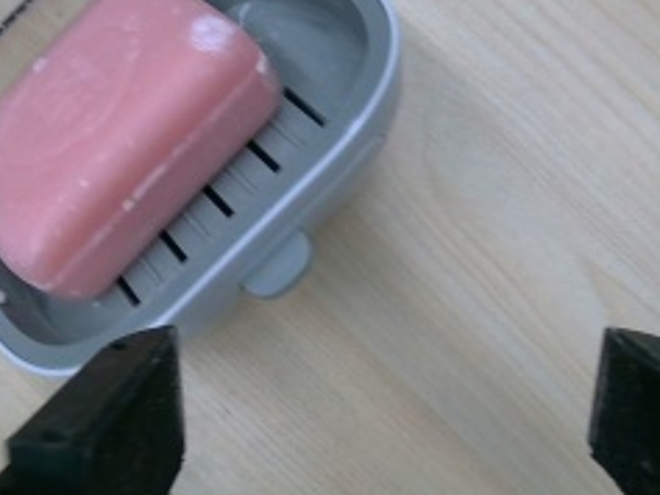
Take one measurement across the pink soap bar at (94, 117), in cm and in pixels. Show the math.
Actual size: about 5.1 cm
Opposite edges: (36, 61), (184, 204)
Size in the image = sqrt((184 - 36)^2 + (204 - 61)^2) = 206 px
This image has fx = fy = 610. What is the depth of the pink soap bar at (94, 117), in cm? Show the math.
Depth = focal length * actual size / size in the image = 610 * 5.1 / 206 = 15.1 cm
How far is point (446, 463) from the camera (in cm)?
19.9
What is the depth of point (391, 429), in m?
0.199
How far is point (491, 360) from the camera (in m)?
0.198
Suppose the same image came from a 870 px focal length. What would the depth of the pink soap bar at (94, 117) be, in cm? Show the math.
Depth = focal length * actual size / size in the image = 870 * 5.1 / 206 = 21.5 cm
